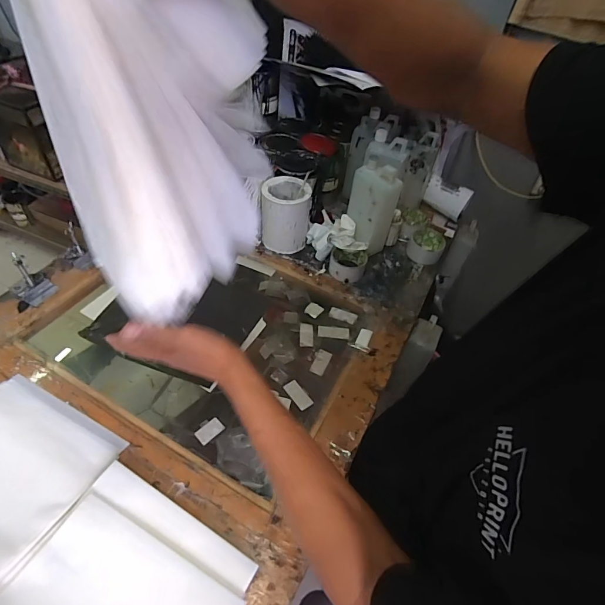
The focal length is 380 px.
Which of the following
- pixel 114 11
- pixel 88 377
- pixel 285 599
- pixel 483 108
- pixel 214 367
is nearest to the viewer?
pixel 114 11

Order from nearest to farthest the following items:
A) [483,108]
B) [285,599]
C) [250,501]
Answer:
[483,108] < [285,599] < [250,501]

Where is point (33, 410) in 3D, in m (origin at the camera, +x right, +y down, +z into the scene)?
(-0.427, 0.171, 0.598)

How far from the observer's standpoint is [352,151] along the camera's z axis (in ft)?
3.149

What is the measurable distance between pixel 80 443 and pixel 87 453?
2.4cm

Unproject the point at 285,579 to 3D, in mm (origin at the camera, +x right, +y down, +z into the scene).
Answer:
(-22, 356, 485)

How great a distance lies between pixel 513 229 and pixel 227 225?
1.101m

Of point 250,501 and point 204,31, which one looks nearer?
point 204,31

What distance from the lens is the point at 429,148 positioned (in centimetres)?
89.2

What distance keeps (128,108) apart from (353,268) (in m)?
0.613

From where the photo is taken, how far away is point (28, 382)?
2.067 ft

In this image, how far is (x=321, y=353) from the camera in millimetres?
722

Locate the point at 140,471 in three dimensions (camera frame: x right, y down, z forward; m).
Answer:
(-0.238, 0.249, 0.554)

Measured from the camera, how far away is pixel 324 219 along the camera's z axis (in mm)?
960

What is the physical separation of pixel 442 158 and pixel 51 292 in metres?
1.008

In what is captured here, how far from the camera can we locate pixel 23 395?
612 mm

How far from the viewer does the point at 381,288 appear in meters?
0.843

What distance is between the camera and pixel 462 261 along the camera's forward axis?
3.484ft

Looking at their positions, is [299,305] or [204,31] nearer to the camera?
[204,31]

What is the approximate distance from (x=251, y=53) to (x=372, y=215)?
0.560 metres

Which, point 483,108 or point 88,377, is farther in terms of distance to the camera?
point 88,377

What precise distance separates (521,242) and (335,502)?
1162 millimetres

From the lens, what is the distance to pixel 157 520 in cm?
49.5
